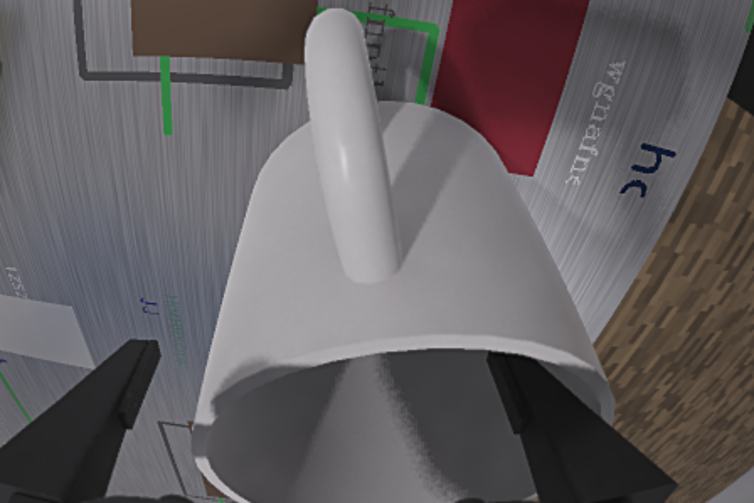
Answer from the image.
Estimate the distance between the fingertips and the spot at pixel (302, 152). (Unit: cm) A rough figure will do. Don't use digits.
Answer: Five centimetres
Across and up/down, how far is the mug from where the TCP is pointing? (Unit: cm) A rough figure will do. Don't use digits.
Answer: Right: one centimetre, then up: three centimetres
